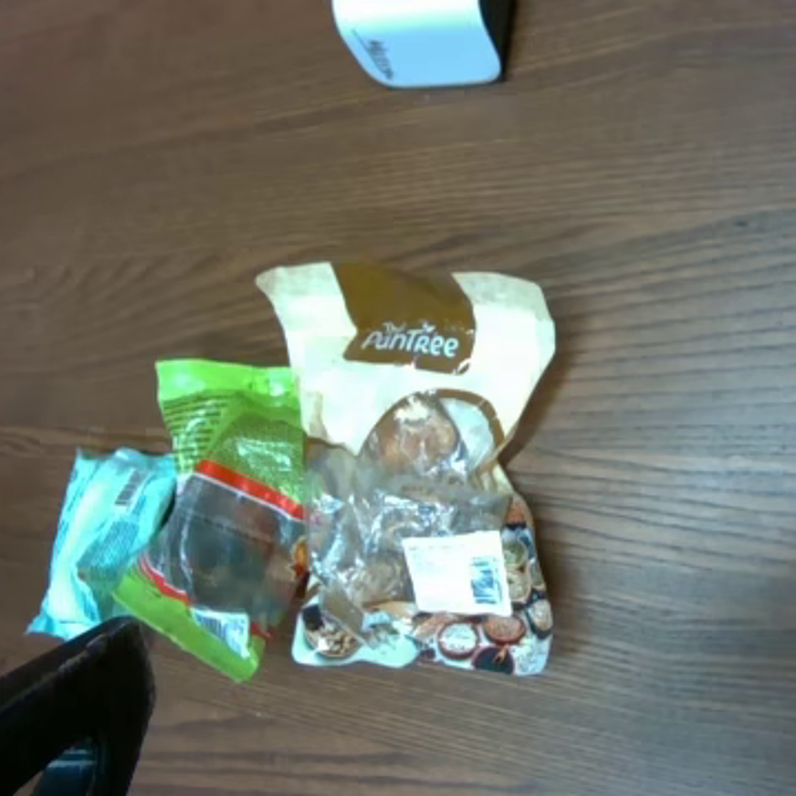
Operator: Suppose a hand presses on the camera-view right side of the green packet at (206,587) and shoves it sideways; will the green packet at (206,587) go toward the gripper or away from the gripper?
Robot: away from the gripper
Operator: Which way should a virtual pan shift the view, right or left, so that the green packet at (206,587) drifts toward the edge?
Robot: right
